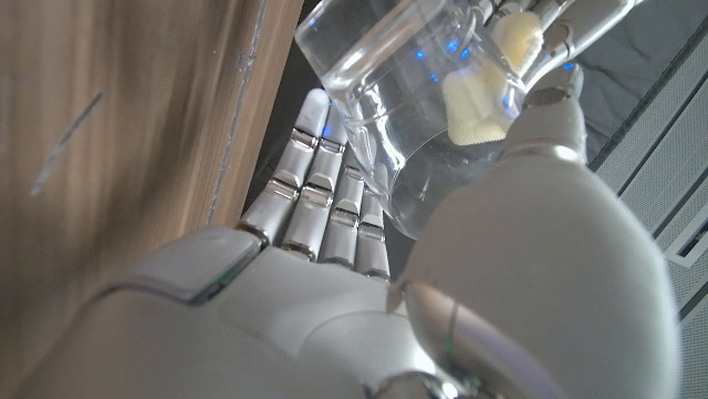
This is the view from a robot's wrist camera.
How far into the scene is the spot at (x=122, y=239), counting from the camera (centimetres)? 13.1 centimetres.
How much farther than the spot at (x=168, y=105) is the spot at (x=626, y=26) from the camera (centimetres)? 42.0 centimetres.
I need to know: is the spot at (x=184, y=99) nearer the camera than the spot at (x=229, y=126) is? Yes.
